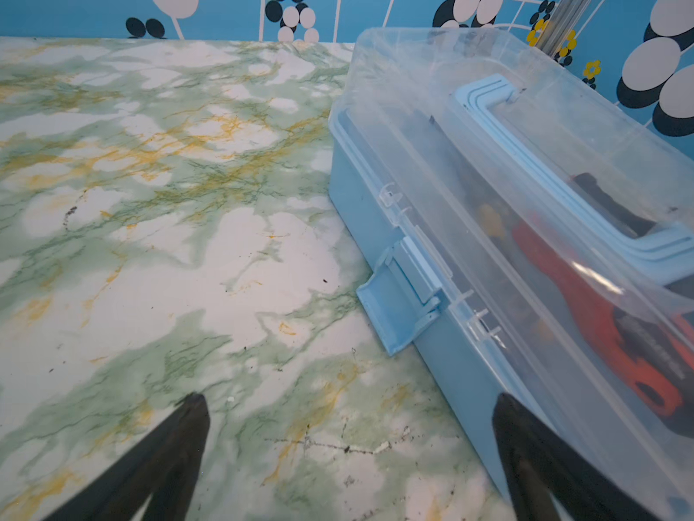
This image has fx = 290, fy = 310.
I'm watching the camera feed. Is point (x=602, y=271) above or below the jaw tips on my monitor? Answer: Above
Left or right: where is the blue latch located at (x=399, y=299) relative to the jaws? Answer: Right
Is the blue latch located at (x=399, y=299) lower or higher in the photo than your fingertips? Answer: Higher
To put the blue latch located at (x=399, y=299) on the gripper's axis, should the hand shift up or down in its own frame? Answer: Down
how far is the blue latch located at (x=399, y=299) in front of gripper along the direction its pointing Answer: Roughly 9.2 cm
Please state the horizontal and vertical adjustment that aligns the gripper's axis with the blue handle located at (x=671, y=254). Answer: 12.5 cm right, then 3.3 cm up
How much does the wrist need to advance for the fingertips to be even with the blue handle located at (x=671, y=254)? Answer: Roughly 3.5 cm
